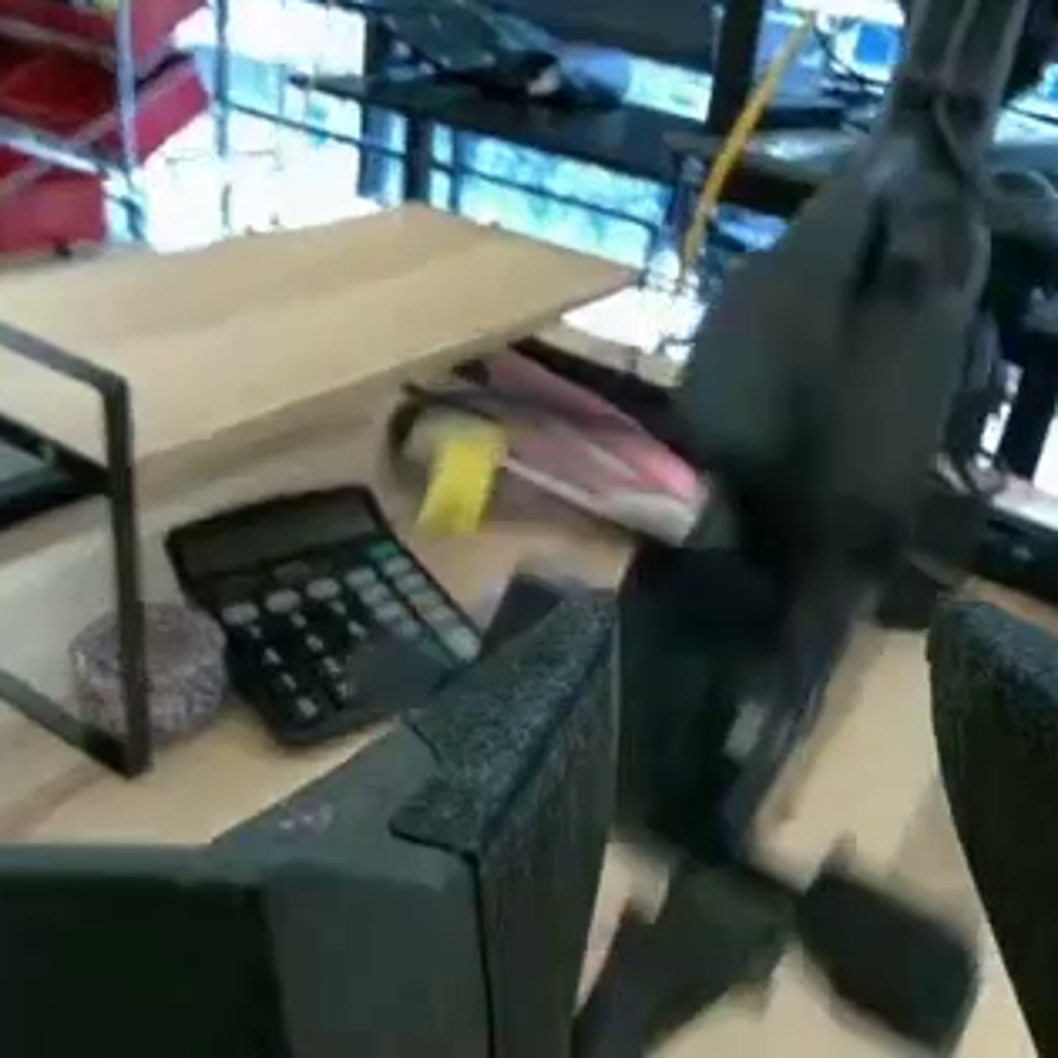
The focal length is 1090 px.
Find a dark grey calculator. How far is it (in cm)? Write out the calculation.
Location: (347, 626)
Edges: (227, 652), (411, 556)
Span in pixels = sqrt((411 - 227)**2 + (652 - 556)**2) = 208 px
True span ~ 10.9 cm
Depth = focal length * true span / span in pixels = 1090 * 10.9 / 208 = 57.1 cm
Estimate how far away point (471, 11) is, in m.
3.182
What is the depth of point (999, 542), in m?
0.758
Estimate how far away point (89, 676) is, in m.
0.475
